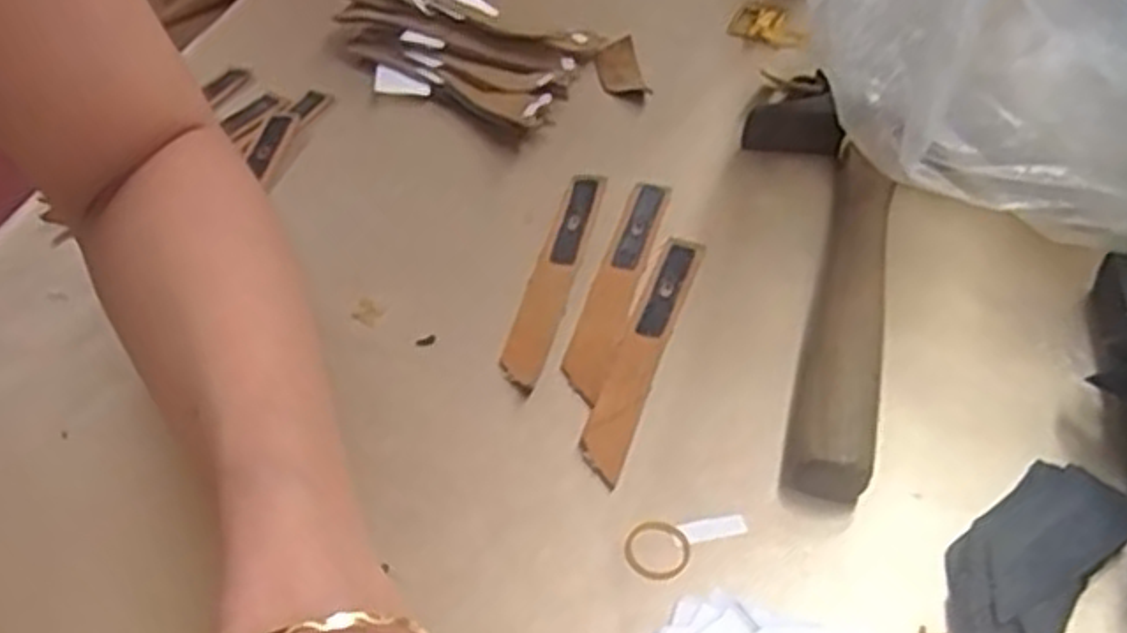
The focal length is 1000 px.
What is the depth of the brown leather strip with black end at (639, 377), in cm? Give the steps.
Opposite edges: (680, 238), (594, 472)
True span ~ 9.2 cm
Span in pixels = sqrt((680 - 594)**2 + (472 - 238)**2) = 249 px
Depth = focal length * true span / span in pixels = 1000 * 9.2 / 249 = 36.9 cm
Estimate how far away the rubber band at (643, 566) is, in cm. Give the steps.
Opposite edges: (622, 551), (692, 551)
True span ~ 2.2 cm
Span in pixels = 692 - 622 = 70 px
Depth = focal length * true span / span in pixels = 1000 * 2.2 / 70 = 31.4 cm
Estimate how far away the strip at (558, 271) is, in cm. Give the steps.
Opposite edges: (594, 175), (513, 386)
True span ~ 8.9 cm
Span in pixels = sqrt((594 - 513)**2 + (386 - 175)**2) = 226 px
Depth = focal length * true span / span in pixels = 1000 * 8.9 / 226 = 39.4 cm
